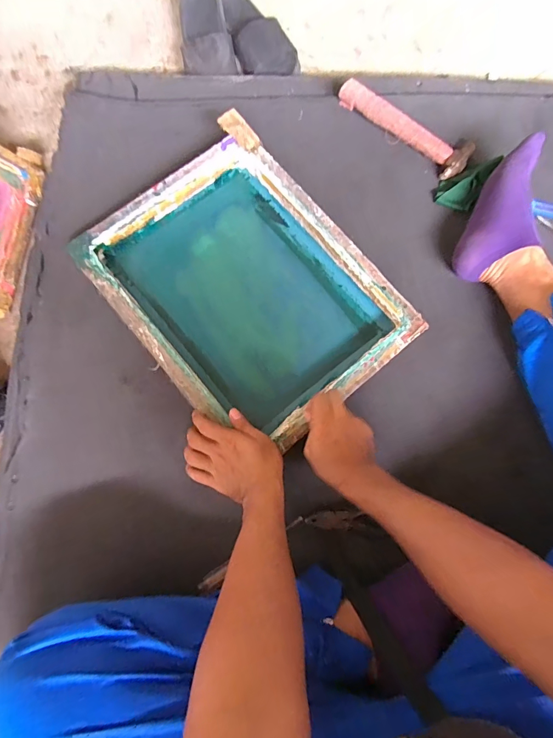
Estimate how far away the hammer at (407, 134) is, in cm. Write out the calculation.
Opposite edges: (338, 96), (466, 165)
Physical size parallel to the image plane ≈ 26.6 cm
Size in the image = √((466 - 338)² + (165 - 96)²) = 145 px
Focal length ≈ 390 px
Distance = focal length × physical size / size in the image = 390 × 26.6 / 145 = 71.5 cm
